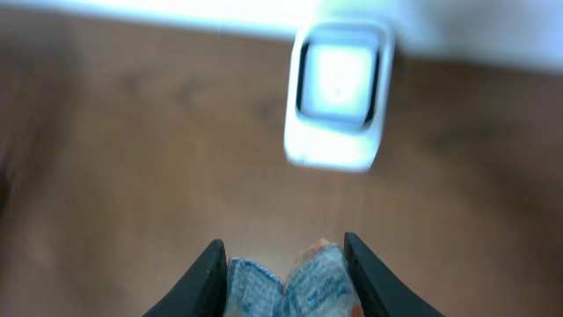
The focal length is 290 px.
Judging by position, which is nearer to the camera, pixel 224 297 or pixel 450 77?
pixel 224 297

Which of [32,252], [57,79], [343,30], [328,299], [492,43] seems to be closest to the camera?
[328,299]

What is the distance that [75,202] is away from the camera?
1.187 feet

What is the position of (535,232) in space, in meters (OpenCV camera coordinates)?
(0.245, 0.072, 0.270)

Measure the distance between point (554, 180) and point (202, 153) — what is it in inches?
14.47

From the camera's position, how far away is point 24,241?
0.364 m

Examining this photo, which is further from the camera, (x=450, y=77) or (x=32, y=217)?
(x=32, y=217)

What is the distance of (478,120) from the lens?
11.74 inches

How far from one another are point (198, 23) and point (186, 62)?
5.8 centimetres

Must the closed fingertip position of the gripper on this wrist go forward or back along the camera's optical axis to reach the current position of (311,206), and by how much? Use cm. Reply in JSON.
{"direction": "forward", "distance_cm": 21.6}

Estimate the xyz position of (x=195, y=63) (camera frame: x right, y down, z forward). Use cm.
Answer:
(-10.7, -12.1, 36.8)

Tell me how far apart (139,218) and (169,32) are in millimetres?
248

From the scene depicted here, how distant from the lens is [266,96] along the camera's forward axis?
34.3 centimetres

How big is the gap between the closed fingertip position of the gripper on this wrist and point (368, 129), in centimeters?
18.3

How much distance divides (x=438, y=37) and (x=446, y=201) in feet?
0.584

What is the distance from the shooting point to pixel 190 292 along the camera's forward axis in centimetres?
6.4

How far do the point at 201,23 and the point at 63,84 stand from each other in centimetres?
21.6

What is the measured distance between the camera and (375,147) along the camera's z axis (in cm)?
25.9

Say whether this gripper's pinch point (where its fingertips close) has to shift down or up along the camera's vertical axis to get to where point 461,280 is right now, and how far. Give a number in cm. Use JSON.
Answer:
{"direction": "down", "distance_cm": 8.4}

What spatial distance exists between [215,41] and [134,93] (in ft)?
0.418

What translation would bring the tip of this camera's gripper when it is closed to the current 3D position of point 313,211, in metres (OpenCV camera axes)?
(0.038, 0.024, 0.215)

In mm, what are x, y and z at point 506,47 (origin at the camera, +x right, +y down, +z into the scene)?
(241, -117, 300)

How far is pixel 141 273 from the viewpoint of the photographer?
0.329m

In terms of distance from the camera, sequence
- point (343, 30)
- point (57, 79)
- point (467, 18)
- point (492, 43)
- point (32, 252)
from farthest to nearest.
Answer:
1. point (57, 79)
2. point (32, 252)
3. point (492, 43)
4. point (467, 18)
5. point (343, 30)

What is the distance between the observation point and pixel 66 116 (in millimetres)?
389

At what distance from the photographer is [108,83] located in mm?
387
